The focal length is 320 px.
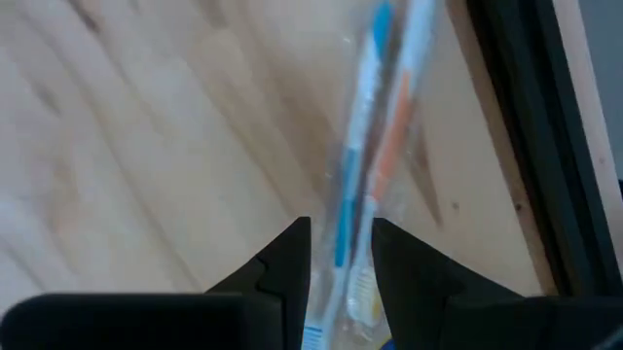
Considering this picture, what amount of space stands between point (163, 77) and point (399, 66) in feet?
0.338

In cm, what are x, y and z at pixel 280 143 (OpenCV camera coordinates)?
(-1.4, -1.5, 14.9)

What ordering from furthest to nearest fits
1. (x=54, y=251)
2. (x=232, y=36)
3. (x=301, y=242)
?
(x=54, y=251), (x=232, y=36), (x=301, y=242)

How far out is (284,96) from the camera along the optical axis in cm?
14.3

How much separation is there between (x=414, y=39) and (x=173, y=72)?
0.341 ft

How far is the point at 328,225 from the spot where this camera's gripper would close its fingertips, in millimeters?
52

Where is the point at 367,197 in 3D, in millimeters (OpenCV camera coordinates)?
(27, 10, 151)

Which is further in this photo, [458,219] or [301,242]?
[458,219]

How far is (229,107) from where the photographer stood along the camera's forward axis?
14.4cm

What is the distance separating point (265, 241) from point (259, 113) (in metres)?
0.065

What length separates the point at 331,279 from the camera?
0.168 metres

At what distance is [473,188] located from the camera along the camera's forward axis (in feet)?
0.512

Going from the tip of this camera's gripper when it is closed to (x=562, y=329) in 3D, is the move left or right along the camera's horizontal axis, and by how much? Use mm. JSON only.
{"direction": "right", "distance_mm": 18}

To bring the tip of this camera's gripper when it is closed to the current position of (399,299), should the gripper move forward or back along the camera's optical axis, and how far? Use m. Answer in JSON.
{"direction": "back", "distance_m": 0.030}

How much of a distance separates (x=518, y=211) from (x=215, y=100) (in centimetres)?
15.9

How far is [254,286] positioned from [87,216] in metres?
0.138

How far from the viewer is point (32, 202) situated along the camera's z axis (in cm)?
15.2

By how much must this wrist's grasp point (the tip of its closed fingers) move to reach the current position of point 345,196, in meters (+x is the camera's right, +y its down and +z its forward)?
(0.006, -0.008, 0.044)

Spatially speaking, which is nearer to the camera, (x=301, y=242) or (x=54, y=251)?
(x=301, y=242)

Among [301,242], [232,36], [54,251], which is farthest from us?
[54,251]

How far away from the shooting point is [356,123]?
14.2 cm

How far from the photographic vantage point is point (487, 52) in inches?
5.45

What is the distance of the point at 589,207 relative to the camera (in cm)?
14.4

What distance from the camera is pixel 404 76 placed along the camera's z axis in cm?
13.3

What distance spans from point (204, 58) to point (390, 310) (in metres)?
0.123

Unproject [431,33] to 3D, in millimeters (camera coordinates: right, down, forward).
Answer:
(51, -60, 132)
